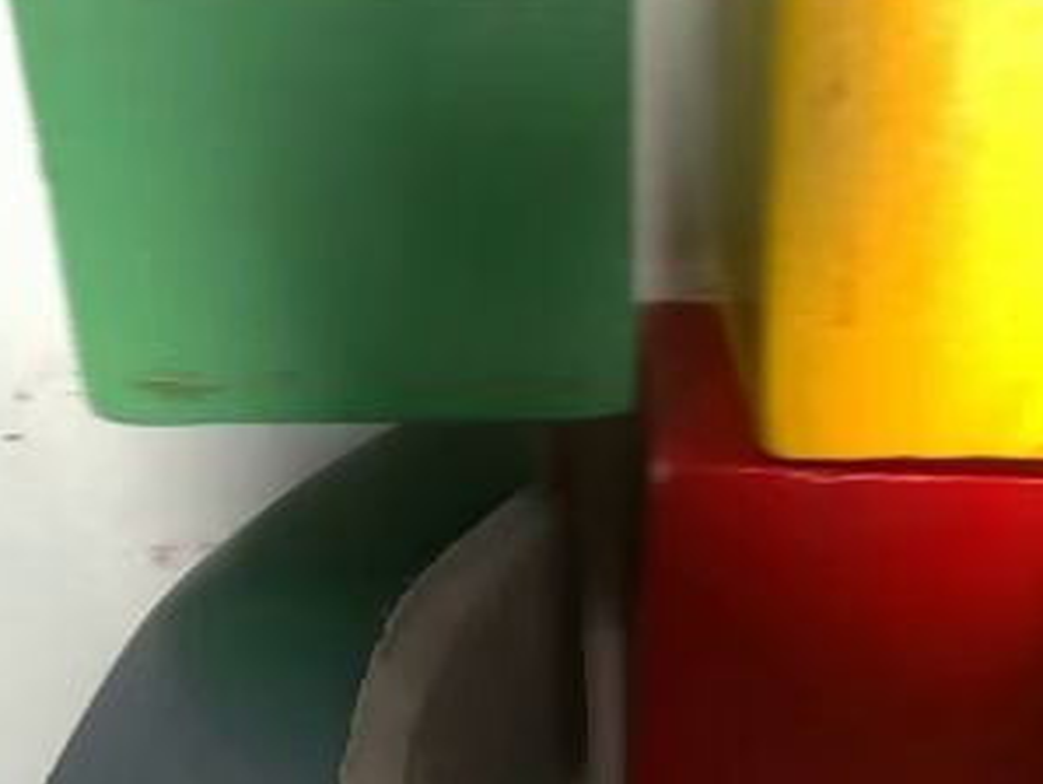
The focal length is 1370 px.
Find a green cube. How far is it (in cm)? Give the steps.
Location: (327, 50)
Edges: (35, 122), (627, 116)
Apparent size = sqrt((627 - 35)^2 + (122 - 116)^2) = 592 px
True size: about 3.8 cm
Distance from the camera = focal length * true size / apparent size = 1370 * 3.8 / 592 = 8.8 cm
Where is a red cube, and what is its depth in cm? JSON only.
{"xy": [887, 652], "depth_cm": 11.0}
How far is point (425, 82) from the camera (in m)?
0.088
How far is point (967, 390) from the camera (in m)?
0.100
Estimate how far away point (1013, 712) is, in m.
0.112
